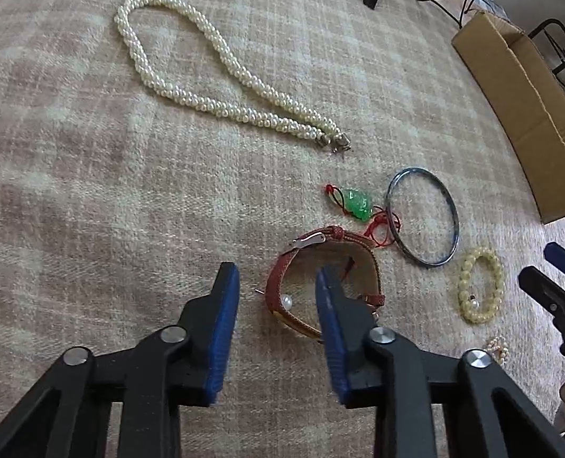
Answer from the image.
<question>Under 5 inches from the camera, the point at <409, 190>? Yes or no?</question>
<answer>No.</answer>
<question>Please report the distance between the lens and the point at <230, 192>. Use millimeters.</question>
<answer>I'd say 163 millimeters.</answer>
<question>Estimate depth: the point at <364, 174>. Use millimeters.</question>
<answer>Looks like 198 millimeters.</answer>
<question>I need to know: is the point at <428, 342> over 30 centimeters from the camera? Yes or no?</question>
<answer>No.</answer>
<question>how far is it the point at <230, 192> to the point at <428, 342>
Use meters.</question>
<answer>That's roughly 0.151 meters.</answer>
